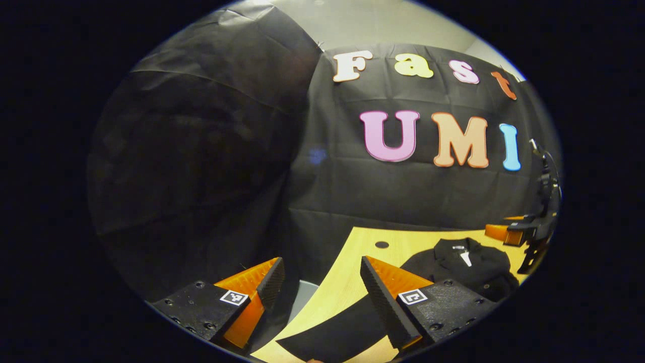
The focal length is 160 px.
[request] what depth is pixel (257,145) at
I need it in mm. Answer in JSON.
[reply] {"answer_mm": 548}
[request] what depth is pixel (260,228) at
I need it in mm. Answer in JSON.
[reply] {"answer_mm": 582}
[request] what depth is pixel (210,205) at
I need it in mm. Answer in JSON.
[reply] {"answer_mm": 370}
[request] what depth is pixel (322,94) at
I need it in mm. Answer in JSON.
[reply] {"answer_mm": 870}
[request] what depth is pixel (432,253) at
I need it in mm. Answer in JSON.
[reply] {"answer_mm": 382}
